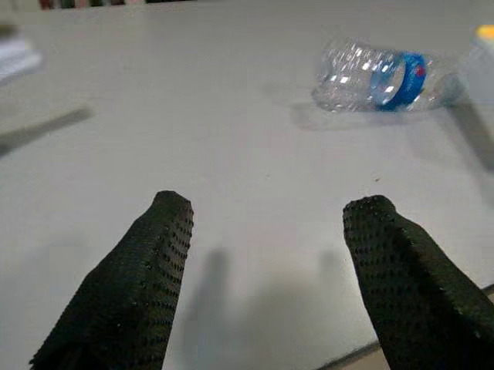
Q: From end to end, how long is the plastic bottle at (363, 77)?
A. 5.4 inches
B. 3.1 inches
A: A
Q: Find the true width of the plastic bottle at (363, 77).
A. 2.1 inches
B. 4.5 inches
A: A
